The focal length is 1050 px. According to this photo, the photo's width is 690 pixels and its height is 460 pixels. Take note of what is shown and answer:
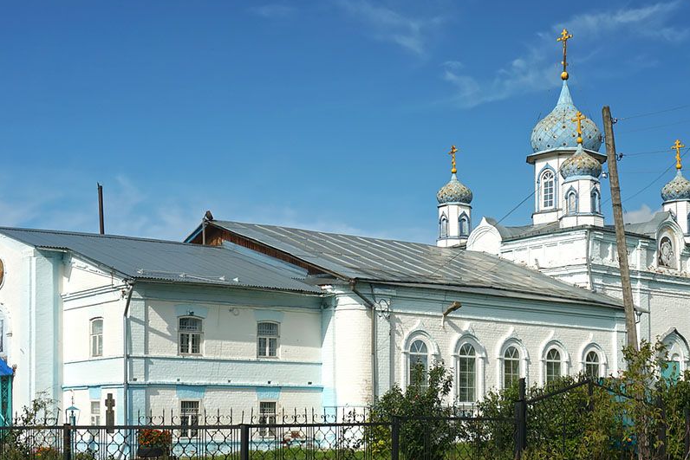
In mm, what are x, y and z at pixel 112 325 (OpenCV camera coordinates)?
(-5518, 2264, 24950)

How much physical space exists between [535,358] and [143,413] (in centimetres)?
1248

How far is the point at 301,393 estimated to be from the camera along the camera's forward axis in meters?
27.1

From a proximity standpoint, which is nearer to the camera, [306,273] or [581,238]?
[306,273]

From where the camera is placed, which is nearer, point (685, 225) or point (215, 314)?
point (215, 314)

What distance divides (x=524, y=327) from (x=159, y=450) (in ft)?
60.6

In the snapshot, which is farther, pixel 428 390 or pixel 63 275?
pixel 63 275

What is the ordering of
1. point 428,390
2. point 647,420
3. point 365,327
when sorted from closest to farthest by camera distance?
point 647,420 → point 428,390 → point 365,327

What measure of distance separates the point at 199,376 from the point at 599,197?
2006 centimetres

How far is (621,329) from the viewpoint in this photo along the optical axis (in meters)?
33.8

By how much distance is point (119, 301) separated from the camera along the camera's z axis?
24.8 meters

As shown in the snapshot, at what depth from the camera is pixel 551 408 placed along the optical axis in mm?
18347

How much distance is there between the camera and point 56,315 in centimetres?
2751

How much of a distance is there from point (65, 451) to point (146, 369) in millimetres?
12582

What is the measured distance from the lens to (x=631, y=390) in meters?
10.4

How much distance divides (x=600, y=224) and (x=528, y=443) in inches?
1022

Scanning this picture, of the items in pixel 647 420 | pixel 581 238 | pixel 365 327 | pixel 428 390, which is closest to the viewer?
pixel 647 420

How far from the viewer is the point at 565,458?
35.8 feet

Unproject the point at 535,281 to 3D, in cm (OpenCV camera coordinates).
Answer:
(628, 169, 3434)

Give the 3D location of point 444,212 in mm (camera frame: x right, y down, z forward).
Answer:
(4340, -756, 45631)

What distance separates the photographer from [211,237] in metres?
32.9

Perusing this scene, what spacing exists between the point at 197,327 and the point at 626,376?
52.9 ft

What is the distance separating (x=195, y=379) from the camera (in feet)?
81.8
